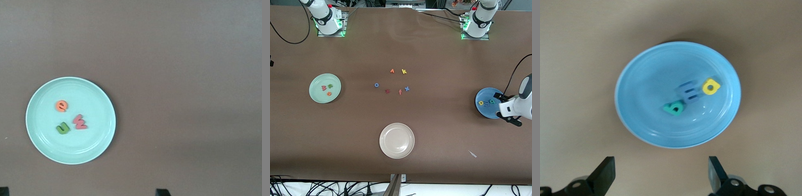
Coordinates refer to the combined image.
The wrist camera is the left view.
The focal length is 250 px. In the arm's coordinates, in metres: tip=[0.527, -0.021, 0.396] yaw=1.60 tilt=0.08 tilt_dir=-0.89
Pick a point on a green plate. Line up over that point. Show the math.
Green plate: at (42, 135)
Spot straight below the gripper: (105, 102)
Gap right in the image ≈ -0.147 m
Gap up in the image ≈ -0.077 m
Image right, in the arm's axes = (cos(yaw), sin(yaw)) = (cos(1.60), sin(1.60)) = (-0.029, 1.000)
Image up, in the arm's axes = (-sin(yaw), cos(yaw)) = (-1.000, -0.029)
Move = gap right · image right + gap up · image up = -0.147 · (-0.029, 1.000) + (-0.077) · (-1.000, -0.029) = (0.081, -0.145) m
Goal = tip + move = (0.527, -0.021) + (0.081, -0.145) = (0.608, -0.166) m
Length of the move = √(0.081² + (-0.145)²) = 0.166 m
Already lined up (within 0.02 m)? 0.166 ≥ 0.02, so no
